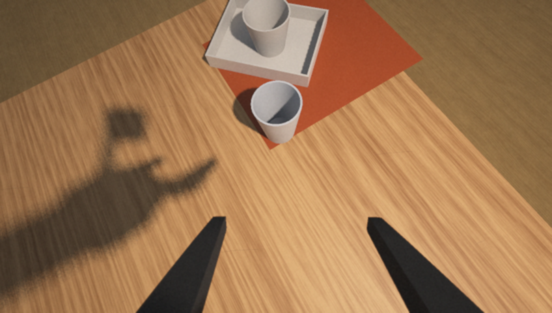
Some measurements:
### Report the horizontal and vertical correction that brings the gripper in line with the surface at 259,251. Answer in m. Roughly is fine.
Left: 0.04 metres, down: 0.22 metres.

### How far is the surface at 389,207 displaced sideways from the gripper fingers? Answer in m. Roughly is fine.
Right: 0.18 metres.

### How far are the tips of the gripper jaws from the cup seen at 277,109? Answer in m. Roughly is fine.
0.37 metres.

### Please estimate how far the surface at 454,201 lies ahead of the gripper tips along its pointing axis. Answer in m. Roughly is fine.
0.28 metres.

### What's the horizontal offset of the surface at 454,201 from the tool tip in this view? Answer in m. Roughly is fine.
Right: 0.29 metres.

